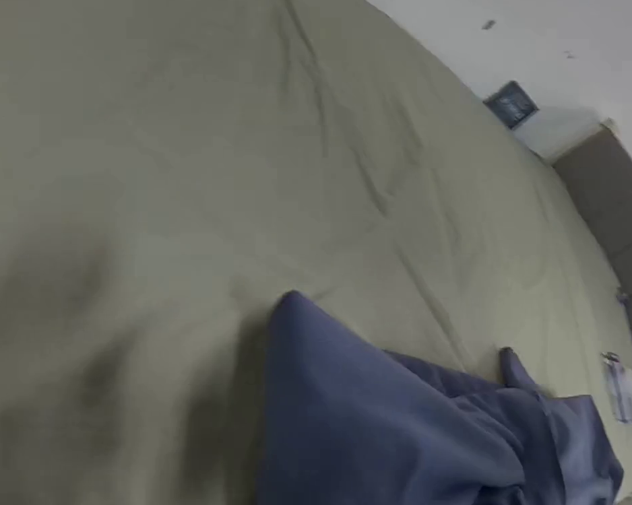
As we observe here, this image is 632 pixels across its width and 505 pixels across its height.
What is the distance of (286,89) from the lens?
0.32 metres

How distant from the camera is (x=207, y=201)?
0.645 ft

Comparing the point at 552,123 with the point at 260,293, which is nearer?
the point at 260,293

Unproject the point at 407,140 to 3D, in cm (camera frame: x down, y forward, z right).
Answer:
(-13.1, 42.4, 10.2)

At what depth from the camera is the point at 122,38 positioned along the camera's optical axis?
0.23 metres

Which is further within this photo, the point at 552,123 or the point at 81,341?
the point at 552,123

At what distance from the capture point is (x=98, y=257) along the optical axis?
14.5 centimetres

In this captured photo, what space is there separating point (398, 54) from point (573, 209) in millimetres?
813

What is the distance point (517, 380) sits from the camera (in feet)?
0.95

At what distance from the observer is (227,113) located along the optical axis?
250 mm

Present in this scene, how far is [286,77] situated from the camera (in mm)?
331

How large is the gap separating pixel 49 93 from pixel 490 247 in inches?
17.05

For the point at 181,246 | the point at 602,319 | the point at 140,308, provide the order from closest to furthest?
the point at 140,308
the point at 181,246
the point at 602,319

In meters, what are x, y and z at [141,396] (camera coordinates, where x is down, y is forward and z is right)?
(0.050, 0.125, -0.065)

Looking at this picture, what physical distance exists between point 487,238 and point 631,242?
0.91 m

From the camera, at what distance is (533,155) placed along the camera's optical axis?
1.26 metres

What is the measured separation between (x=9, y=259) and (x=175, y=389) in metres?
0.09

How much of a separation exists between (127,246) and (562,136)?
5.245 feet

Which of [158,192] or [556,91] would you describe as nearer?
[158,192]

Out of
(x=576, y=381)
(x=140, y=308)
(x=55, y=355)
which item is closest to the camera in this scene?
(x=55, y=355)

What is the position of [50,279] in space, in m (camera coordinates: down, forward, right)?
(0.005, 0.128, -0.103)

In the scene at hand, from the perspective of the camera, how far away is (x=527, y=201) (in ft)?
2.34

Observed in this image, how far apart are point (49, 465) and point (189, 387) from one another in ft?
0.20
